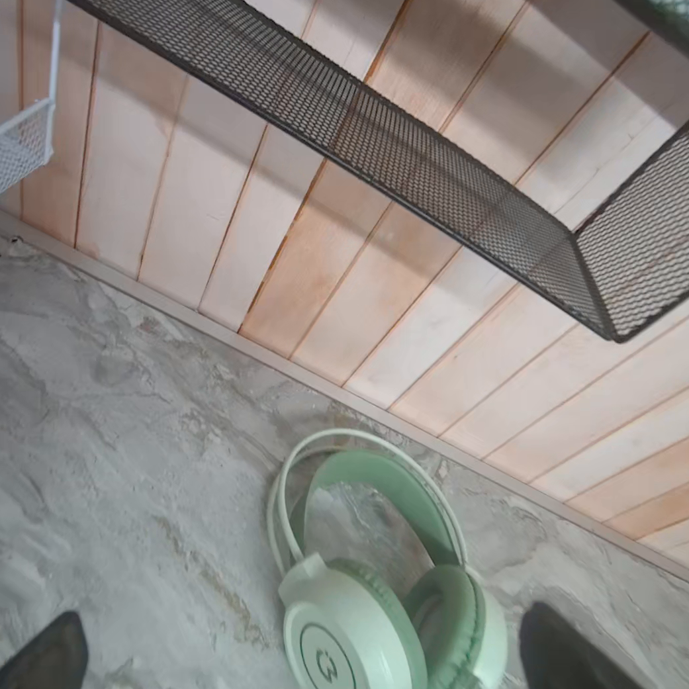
Please report the left/right offset of the green earcup near [445, 588] from the gripper.
right: 11.3 centimeters
Distance from the jaw tips to the green earcup near [445, 588] along the approach axis?
~17.6 centimeters
